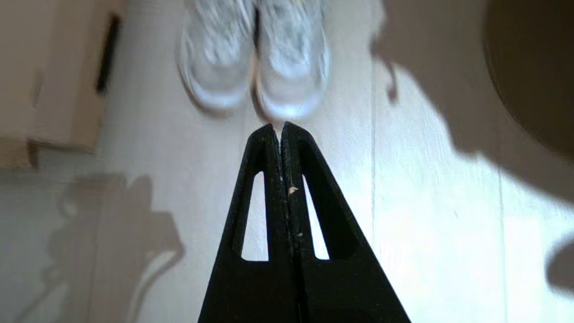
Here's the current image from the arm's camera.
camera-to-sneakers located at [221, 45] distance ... 56.3 centimeters.
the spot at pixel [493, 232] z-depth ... 66.1 centimeters.
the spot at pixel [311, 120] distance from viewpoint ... 63.4 centimeters.
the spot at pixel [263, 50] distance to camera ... 57.5 centimeters.
